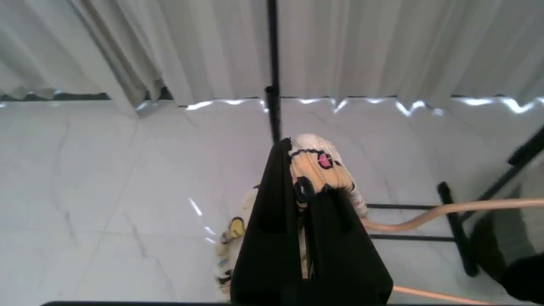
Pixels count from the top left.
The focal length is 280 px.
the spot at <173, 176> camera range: 1.44 m
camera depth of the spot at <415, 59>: 1.40 m
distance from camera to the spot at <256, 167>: 1.44 m
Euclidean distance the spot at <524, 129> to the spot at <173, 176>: 1.88 m
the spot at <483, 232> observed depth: 1.04 m
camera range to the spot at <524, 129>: 1.47 m
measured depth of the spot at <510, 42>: 1.28 m
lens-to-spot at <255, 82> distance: 1.60 m
